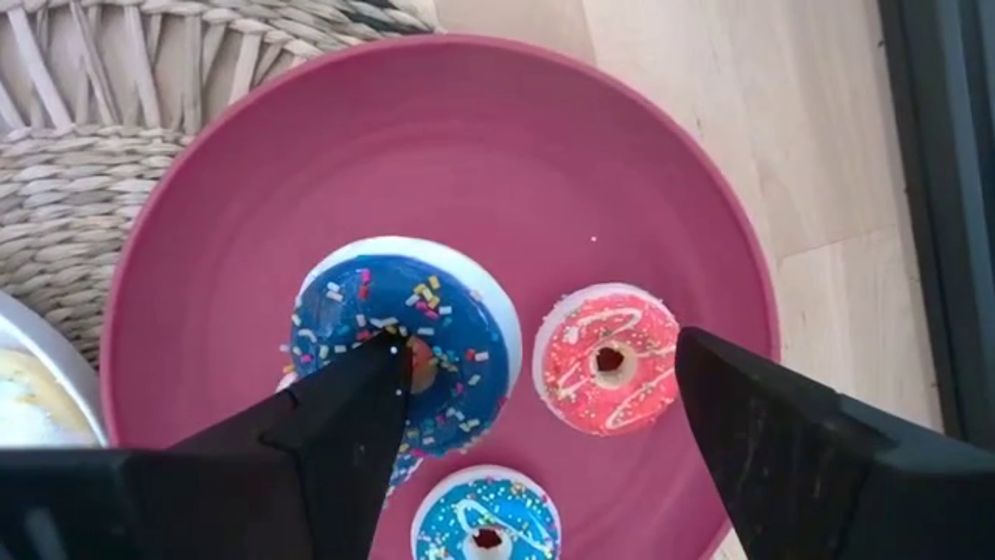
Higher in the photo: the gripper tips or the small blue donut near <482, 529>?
The gripper tips.
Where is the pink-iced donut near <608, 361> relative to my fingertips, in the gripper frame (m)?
Right 0.024 m; down 0.024 m; forward 0.044 m.
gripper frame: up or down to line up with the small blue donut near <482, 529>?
Down.
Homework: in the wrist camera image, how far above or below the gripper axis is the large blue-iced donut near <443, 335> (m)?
Up 0.011 m.
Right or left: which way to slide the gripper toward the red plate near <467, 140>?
Left.
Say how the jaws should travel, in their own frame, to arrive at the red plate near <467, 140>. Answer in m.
Left 0.021 m; up 0.041 m; forward 0.065 m.
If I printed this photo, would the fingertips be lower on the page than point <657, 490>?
No.
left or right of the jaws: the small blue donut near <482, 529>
Left.
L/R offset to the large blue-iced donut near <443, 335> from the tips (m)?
Left 0.021 m.
